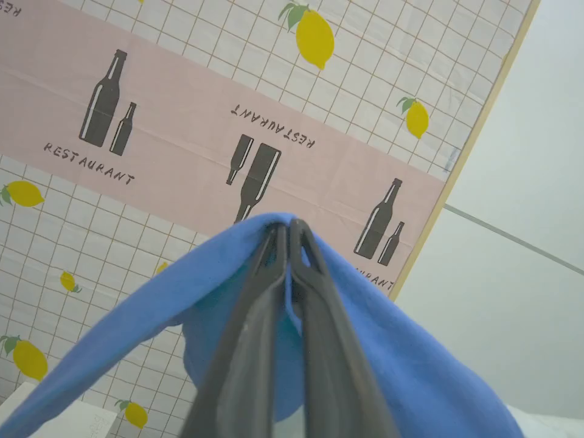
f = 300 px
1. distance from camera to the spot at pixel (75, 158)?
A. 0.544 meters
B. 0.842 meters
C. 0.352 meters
A.
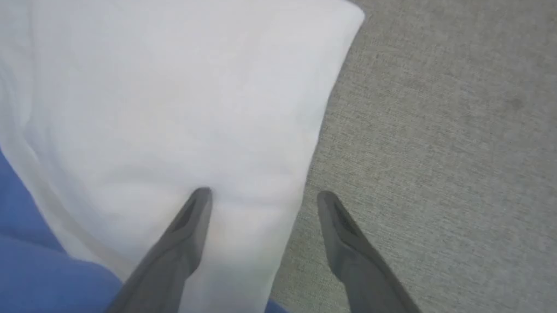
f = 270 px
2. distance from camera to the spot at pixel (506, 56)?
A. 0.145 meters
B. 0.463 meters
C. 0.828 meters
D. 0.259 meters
A.
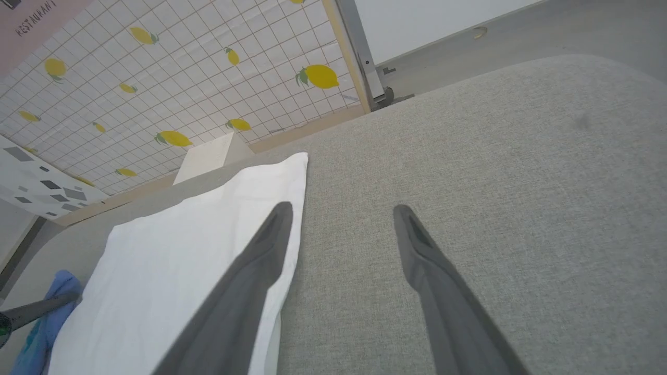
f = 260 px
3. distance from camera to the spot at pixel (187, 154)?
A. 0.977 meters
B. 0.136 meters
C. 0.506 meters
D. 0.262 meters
A.
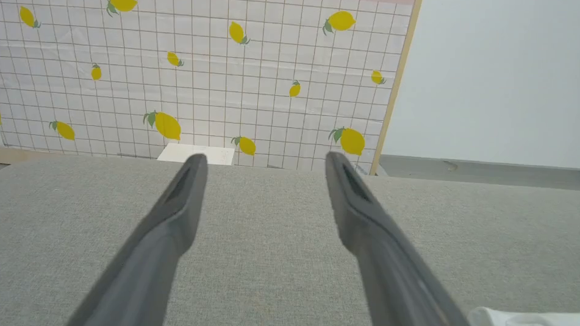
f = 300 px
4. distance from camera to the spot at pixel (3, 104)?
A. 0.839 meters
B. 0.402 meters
A.
